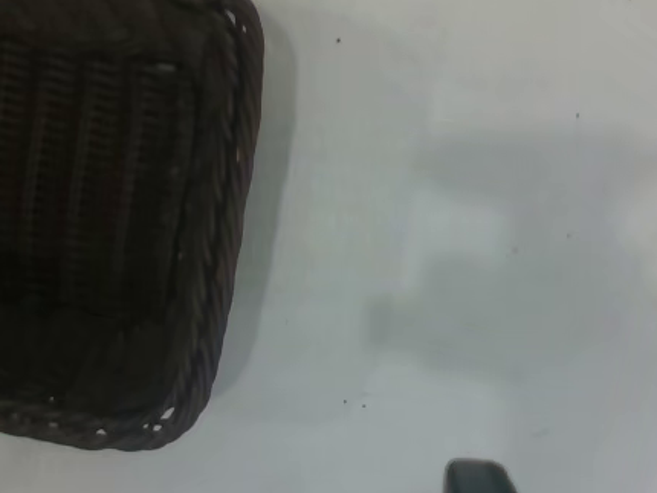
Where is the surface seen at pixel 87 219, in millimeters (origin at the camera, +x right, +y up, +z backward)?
(-118, 13, -453)

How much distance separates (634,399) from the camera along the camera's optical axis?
0.46m

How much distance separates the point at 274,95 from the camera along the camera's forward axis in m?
0.46

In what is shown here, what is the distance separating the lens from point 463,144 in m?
0.46

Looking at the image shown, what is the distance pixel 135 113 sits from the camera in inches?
17.71

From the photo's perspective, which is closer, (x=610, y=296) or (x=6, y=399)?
(x=6, y=399)

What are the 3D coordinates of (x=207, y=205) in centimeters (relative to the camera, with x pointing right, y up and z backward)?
(-4.8, 1.6, -36.7)

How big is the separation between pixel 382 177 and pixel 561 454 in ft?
0.54

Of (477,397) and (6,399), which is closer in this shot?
(6,399)

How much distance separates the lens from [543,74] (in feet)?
1.49

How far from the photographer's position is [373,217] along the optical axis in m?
0.46

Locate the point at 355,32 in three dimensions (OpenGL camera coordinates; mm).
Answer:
(13, 104, -459)

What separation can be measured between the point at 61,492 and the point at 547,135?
0.30 meters

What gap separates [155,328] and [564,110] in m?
0.22

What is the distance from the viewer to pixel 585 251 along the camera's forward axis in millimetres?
458

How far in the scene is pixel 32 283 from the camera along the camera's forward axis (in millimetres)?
455

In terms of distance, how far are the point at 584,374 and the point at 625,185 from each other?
9.4cm

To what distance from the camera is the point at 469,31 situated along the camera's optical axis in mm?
456

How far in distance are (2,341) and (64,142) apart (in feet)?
0.33

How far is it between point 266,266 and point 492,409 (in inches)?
5.27

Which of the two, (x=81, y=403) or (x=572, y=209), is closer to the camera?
(x=81, y=403)
